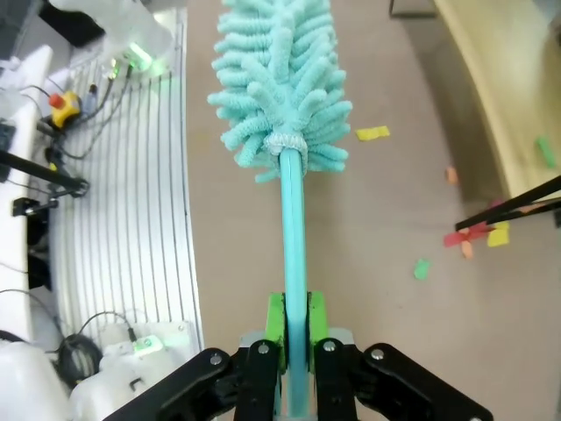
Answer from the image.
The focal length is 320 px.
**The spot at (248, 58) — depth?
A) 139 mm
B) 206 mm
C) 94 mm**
A

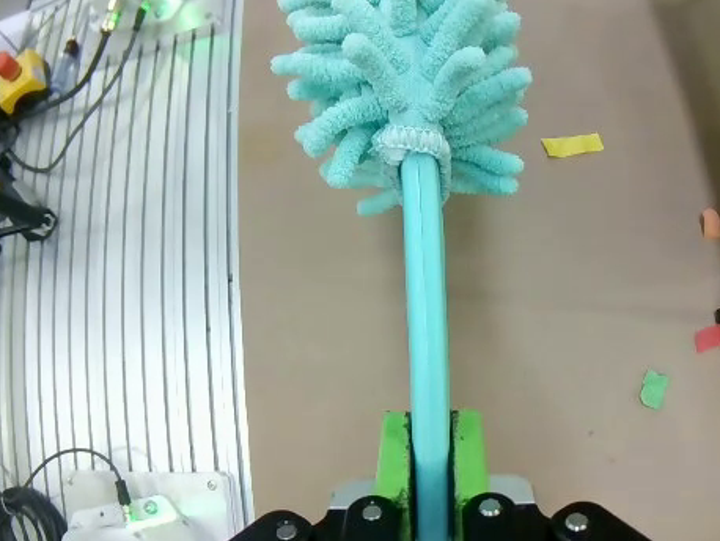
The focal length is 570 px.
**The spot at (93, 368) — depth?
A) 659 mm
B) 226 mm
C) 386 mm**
A

